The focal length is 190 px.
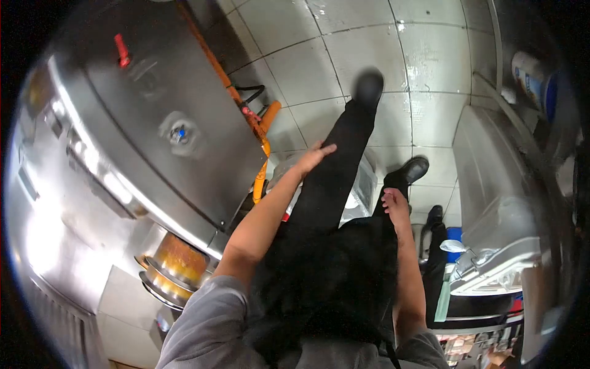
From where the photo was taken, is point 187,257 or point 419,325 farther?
point 187,257

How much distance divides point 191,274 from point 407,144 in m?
1.176

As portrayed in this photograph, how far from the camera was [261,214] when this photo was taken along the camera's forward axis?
395 mm

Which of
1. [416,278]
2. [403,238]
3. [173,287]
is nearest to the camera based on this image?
[416,278]

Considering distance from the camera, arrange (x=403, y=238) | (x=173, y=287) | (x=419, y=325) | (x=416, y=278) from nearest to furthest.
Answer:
(x=419, y=325)
(x=416, y=278)
(x=403, y=238)
(x=173, y=287)

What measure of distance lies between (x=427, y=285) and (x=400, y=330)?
87.7cm

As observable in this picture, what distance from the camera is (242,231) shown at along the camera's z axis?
0.367m

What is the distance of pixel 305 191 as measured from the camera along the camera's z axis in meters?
0.497

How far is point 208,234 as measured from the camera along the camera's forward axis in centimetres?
49.9

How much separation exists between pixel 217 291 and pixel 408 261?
43.6 cm

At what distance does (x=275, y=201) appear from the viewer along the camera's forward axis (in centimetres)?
41.7

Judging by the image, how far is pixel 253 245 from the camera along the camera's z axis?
0.361 meters

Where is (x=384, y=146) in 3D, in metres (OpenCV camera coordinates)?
(0.448, -0.227, 0.915)

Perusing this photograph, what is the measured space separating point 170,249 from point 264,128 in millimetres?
663

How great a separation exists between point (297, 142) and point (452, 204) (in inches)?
45.17

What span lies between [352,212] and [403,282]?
59.8 cm

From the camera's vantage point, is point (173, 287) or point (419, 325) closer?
point (419, 325)

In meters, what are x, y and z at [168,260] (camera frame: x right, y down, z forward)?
(-0.512, 0.282, 0.571)

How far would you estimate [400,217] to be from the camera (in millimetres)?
475

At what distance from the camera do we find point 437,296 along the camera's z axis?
0.795 m

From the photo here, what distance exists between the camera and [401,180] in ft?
3.029

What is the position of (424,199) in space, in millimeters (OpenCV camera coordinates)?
(846, 75, 1075)
